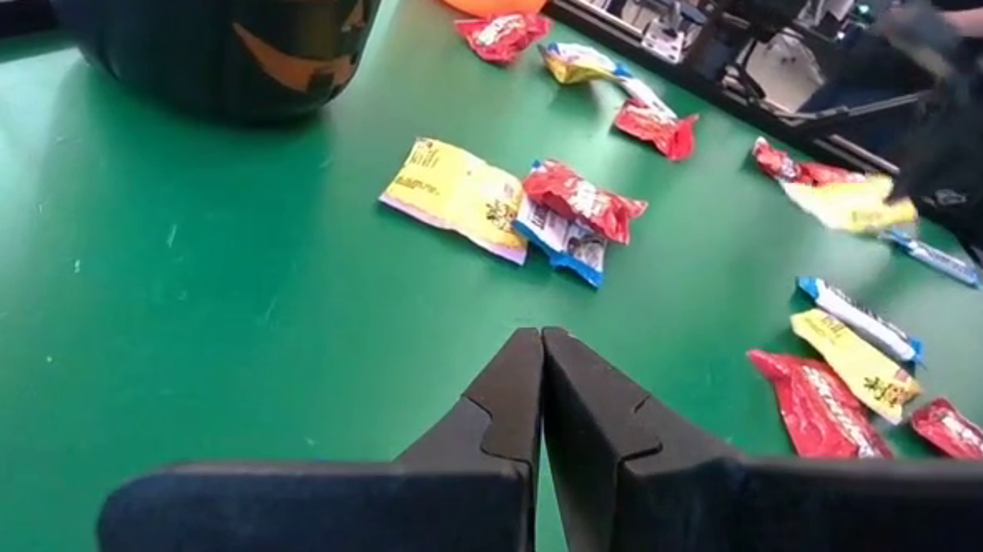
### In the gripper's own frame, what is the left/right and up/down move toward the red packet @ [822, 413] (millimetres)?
160 right / 115 down

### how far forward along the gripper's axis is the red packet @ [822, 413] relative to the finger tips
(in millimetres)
139

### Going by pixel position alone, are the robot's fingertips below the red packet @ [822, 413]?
no

